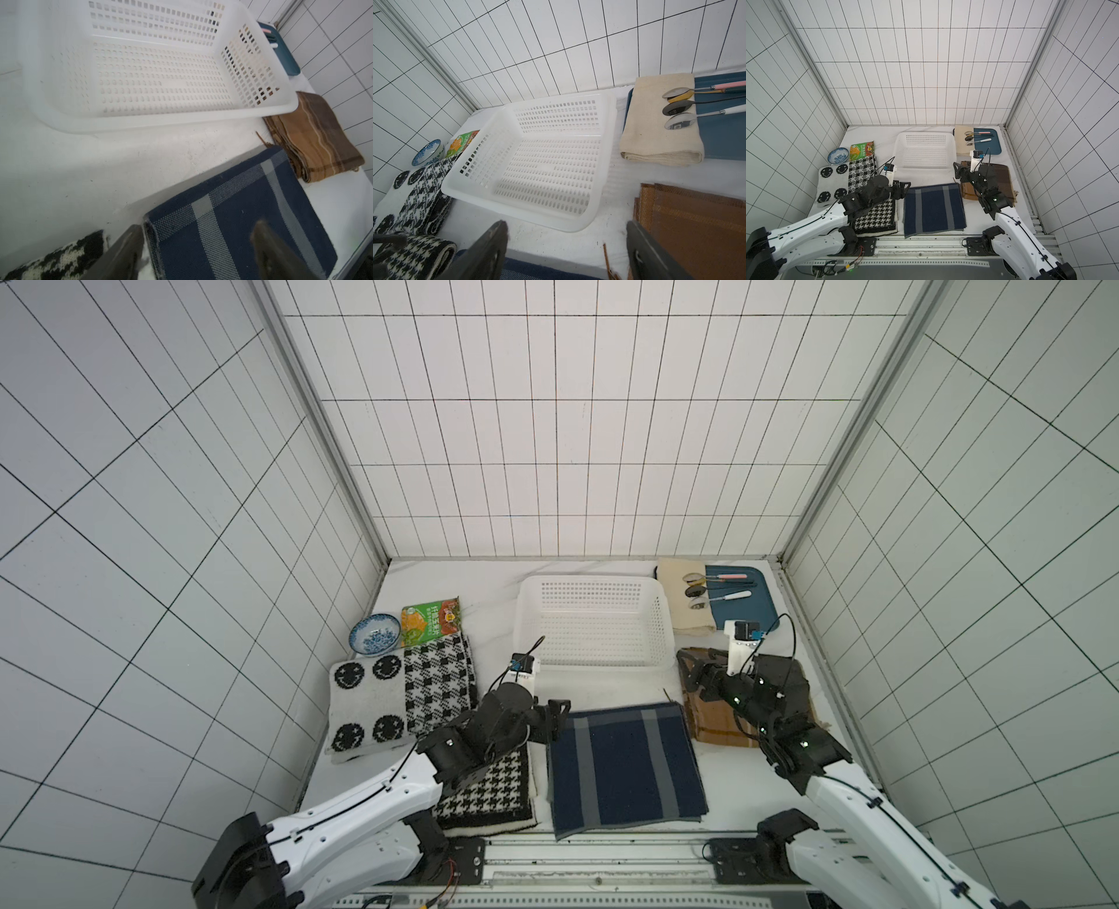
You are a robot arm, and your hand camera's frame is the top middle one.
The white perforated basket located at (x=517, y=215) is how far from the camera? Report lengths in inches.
Around 9.2 inches
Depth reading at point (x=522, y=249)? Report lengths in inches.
Around 12.0 inches
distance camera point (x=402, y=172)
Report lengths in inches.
Around 24.6 inches
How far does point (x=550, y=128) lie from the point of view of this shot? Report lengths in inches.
Around 18.5 inches
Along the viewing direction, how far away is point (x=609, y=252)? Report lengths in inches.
Around 9.6 inches
